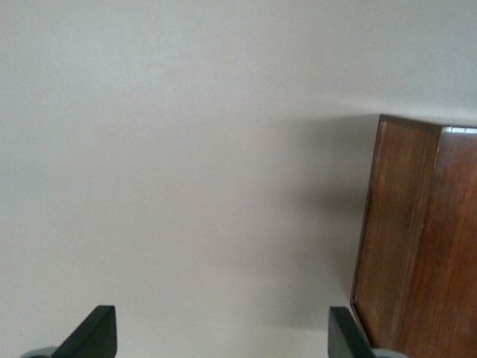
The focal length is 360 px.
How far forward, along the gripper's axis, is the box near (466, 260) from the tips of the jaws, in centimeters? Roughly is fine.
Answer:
Roughly 25 cm.
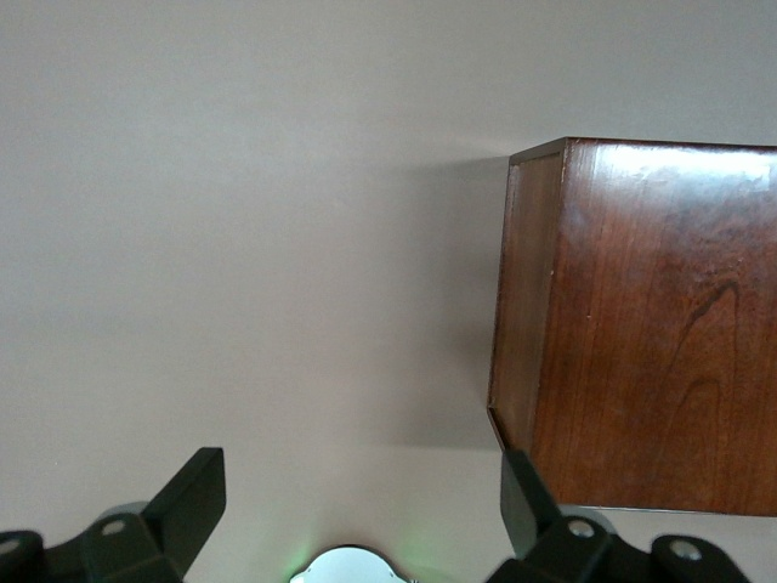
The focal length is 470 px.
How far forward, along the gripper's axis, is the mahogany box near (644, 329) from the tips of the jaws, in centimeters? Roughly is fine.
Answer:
Roughly 25 cm.
